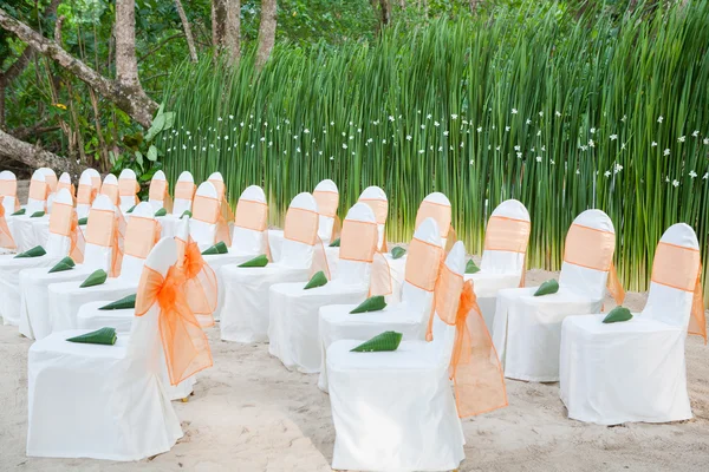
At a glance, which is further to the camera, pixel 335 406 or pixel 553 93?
pixel 553 93

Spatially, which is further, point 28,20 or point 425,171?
point 28,20

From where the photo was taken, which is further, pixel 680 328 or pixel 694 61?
pixel 694 61

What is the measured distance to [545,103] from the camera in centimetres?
511

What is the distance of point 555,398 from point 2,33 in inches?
359

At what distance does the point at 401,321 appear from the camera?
318cm

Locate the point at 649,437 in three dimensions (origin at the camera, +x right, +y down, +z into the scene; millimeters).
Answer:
(1139, 778, 2939)

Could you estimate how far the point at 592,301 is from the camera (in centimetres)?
353

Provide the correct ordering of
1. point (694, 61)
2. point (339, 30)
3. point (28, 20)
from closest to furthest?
point (694, 61), point (28, 20), point (339, 30)

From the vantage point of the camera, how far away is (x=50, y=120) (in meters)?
11.2

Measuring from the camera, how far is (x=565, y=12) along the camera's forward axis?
5.32 metres

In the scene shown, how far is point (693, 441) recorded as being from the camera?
288cm

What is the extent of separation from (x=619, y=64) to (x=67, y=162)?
23.4 feet

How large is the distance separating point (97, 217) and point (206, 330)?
923 mm

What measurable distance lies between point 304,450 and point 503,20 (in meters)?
3.95

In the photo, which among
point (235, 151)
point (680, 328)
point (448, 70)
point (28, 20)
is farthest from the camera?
point (28, 20)

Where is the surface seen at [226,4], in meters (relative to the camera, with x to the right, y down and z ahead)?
(-1.57, -2.85, 9.34)

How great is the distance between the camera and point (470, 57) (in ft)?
18.0

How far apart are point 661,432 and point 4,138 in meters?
8.63

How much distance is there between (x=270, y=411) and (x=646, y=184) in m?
2.69

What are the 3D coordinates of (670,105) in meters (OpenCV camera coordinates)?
(1.83, -0.76, 4.41)

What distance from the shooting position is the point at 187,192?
6441 millimetres

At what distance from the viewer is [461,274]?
258 centimetres
